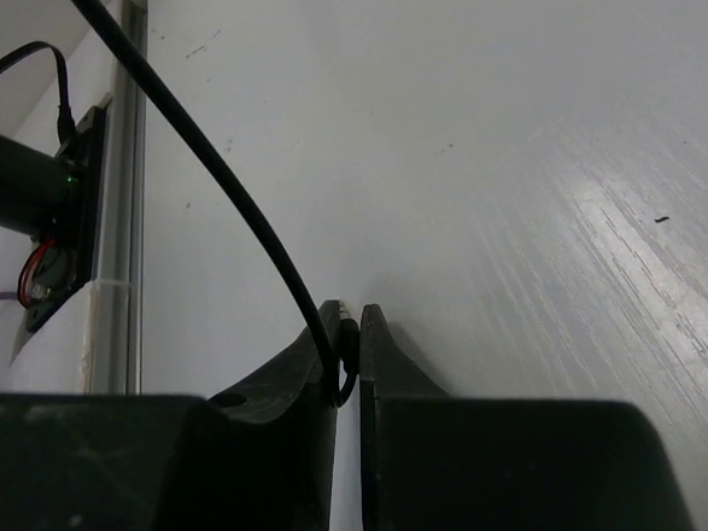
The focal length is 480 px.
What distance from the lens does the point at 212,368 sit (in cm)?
20.4

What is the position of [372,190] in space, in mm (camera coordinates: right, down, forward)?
(7, -28, 176)

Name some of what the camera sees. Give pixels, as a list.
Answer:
- cord [193, 136]

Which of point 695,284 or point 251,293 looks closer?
point 695,284

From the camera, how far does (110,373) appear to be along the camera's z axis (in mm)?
268

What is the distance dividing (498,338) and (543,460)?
0.100 metres

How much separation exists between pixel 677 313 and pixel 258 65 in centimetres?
24.3

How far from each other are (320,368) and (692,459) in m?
0.077

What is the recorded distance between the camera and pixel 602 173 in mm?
122

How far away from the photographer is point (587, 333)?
112 mm

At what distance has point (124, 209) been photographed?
1.099 feet

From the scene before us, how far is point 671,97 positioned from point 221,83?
250mm

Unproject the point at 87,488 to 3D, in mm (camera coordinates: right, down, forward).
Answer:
(-17, 14, 31)

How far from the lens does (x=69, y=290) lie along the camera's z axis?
0.317 metres

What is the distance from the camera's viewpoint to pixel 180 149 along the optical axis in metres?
0.300

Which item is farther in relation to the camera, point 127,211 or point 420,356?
point 127,211

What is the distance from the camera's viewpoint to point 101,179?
354 mm

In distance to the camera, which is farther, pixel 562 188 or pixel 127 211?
pixel 127 211
